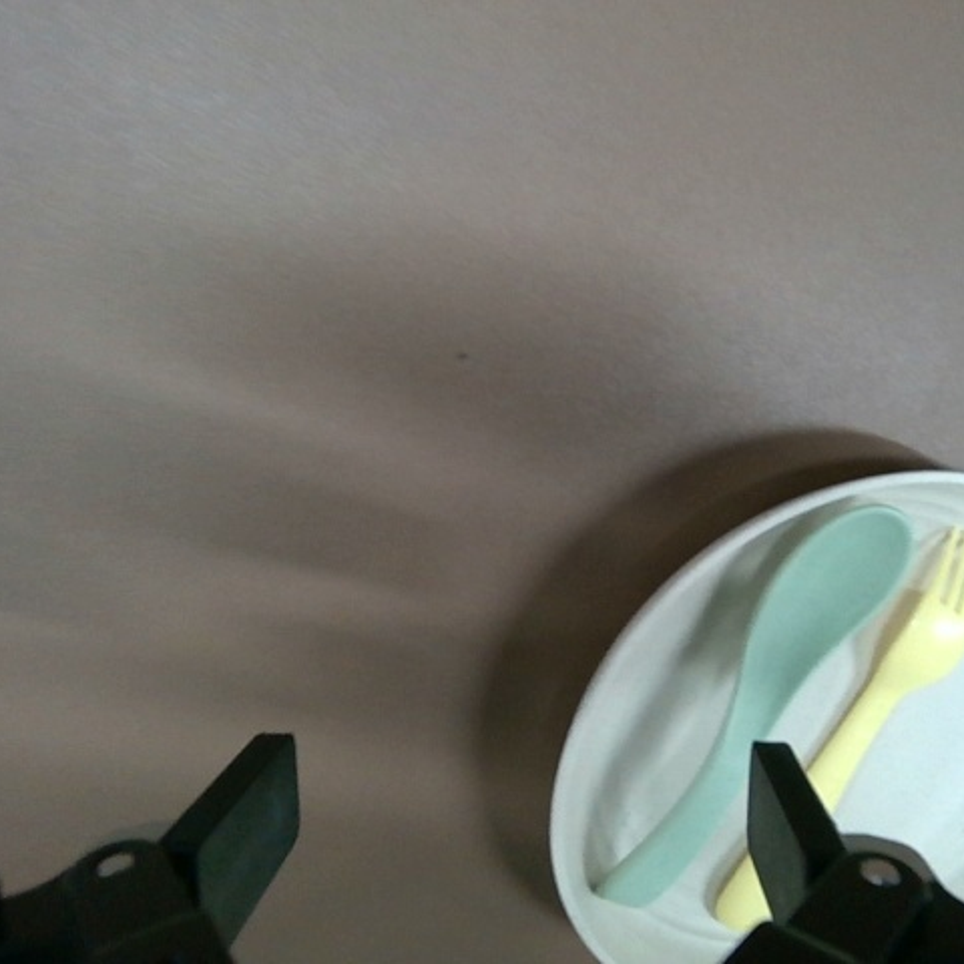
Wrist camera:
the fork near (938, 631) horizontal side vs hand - Right
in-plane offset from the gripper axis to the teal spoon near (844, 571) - 9 cm right and 3 cm up
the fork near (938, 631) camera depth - 24 cm
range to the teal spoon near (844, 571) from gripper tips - 12 cm
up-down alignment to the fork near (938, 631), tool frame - 1 cm up
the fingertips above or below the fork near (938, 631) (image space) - Below
